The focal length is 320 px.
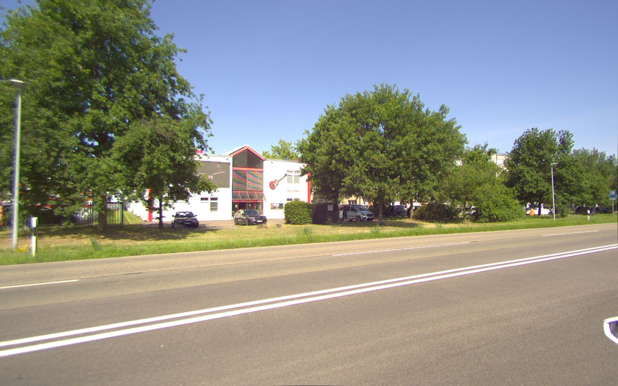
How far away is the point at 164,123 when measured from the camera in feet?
47.9

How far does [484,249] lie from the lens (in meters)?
9.33

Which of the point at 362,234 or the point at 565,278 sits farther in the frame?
the point at 362,234

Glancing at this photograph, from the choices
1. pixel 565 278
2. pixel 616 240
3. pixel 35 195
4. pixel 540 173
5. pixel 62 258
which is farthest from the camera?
pixel 540 173

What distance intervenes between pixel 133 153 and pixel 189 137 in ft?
10.5

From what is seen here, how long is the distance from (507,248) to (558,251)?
1.26 metres

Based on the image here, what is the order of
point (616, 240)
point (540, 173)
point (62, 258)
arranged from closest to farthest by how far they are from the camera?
point (62, 258) < point (616, 240) < point (540, 173)

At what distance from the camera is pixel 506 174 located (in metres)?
39.7

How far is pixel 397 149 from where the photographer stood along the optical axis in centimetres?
2249

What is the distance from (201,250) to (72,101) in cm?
954

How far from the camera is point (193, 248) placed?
1009 centimetres

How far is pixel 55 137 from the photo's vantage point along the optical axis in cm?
1292

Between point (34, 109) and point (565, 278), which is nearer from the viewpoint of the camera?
point (565, 278)

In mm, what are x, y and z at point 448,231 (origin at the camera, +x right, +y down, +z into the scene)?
(6758, 1728, 15619)

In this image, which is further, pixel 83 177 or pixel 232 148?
pixel 232 148

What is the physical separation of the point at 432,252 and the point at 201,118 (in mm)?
13796

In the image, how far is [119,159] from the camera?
14.3 metres

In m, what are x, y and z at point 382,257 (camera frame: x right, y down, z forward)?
(1.80, 1.51, 7.98)

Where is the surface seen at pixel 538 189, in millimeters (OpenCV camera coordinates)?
(27263, -660, 38090)

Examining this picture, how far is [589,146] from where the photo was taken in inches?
2380

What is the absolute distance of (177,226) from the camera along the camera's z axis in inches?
921

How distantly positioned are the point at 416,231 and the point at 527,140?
105ft

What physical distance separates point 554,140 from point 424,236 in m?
34.9
